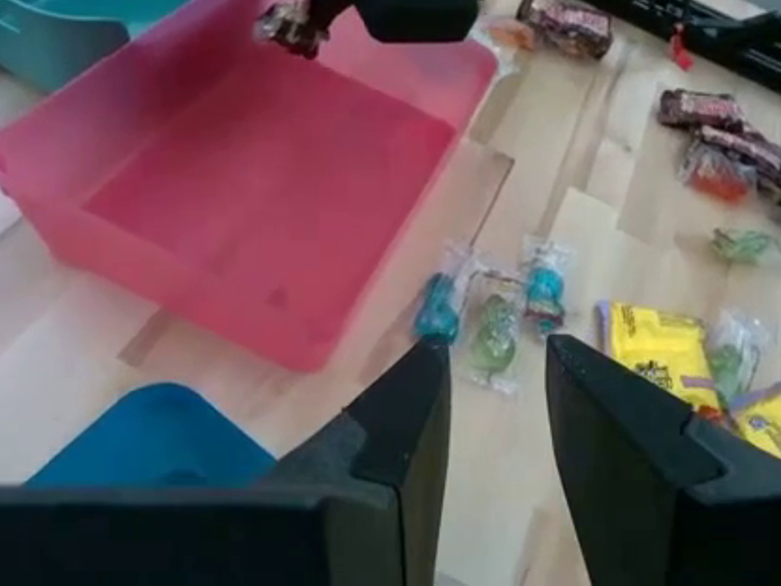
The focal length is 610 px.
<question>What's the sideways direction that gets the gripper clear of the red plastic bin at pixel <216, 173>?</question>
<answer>Right</answer>
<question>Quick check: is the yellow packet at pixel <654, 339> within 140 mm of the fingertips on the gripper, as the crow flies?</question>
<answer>No</answer>
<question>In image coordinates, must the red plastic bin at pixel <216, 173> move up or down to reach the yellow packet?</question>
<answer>Down</answer>
